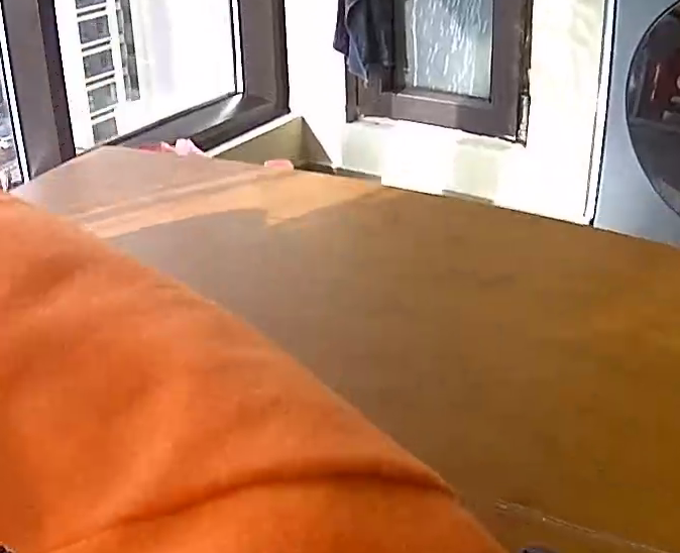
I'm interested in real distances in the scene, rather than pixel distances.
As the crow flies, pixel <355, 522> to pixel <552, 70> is 1489 mm.
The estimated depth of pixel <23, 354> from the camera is 238 mm.
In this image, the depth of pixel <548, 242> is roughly 454 mm.
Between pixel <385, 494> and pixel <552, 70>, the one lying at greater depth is pixel <552, 70>.
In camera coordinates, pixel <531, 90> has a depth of 1560 mm.
